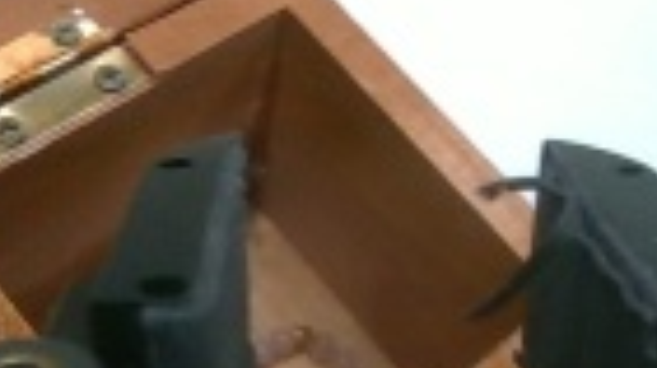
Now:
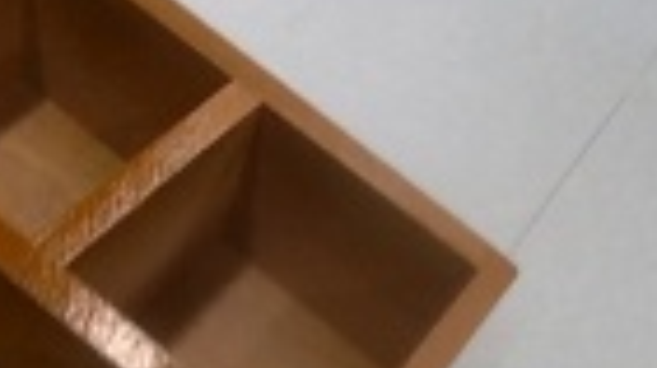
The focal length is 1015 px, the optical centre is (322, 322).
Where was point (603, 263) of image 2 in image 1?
out of view
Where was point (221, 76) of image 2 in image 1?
out of view
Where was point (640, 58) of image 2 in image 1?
out of view
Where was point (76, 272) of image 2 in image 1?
out of view
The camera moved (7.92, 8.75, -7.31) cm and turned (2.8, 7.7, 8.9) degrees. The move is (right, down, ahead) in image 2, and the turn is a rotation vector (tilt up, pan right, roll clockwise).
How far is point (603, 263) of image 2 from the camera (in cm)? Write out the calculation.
Match in image 1: out of view, so can't triangulate
Depth: about 27.1 cm
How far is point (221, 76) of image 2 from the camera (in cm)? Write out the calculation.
Match in image 1: out of view, so can't triangulate
Depth: about 20.2 cm
